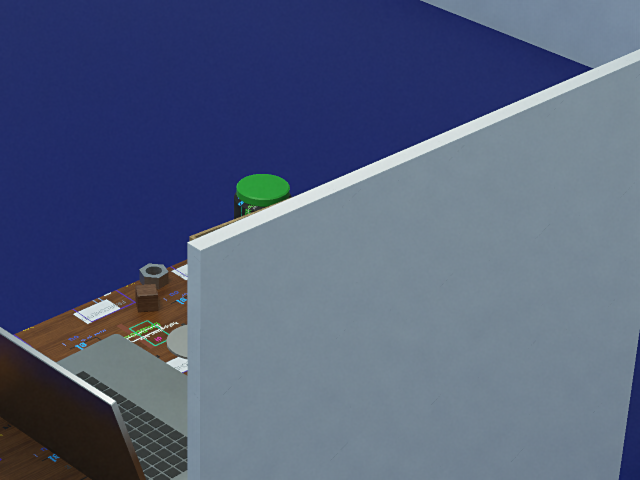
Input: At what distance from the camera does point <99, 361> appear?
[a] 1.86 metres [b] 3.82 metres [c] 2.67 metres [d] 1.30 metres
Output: [c]
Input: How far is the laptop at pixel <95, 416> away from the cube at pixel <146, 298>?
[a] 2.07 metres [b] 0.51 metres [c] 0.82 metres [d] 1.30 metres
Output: [b]
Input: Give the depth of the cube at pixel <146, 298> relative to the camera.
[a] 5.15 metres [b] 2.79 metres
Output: [b]
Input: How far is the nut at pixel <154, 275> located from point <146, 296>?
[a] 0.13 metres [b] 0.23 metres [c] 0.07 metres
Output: [c]
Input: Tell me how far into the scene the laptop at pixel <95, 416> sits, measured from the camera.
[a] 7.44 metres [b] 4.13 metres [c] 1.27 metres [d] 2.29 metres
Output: [d]
